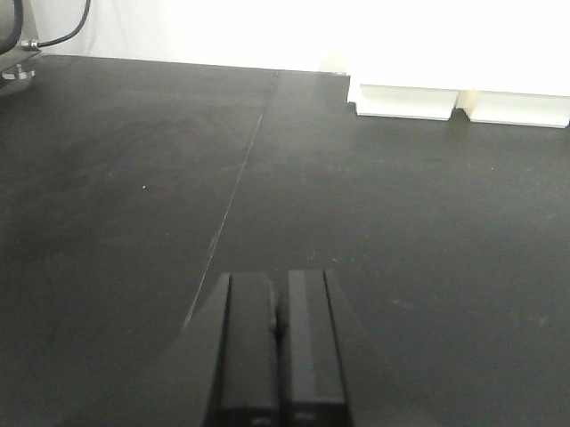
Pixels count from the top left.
When you look at this picture and think about how far things are from the camera, which would you say is nearer, the white bins at (405,98) or the point at (123,66)?
A. the white bins at (405,98)
B. the point at (123,66)
A
Would you say the point at (410,222) or the point at (13,348) is farther from the camera?
A. the point at (13,348)
B. the point at (410,222)
B
Would the point at (304,348) be farther from the viewpoint than the point at (387,353)?
A. No
B. Yes
A
The point at (416,413) is how far from the camera?
A. 2.5 inches
B. 21.1 inches
C. 5.2 inches
D. 10.4 inches
A
Range to the point at (313,411)?
A. 0.8 inches
B. 2.8 inches
C. 1.5 inches
B
Find the distance between the point at (313,411) and the white bins at (405,98).
A. 38.4 inches
B. 8.2 inches
C. 13.7 inches
D. 22.9 inches
D
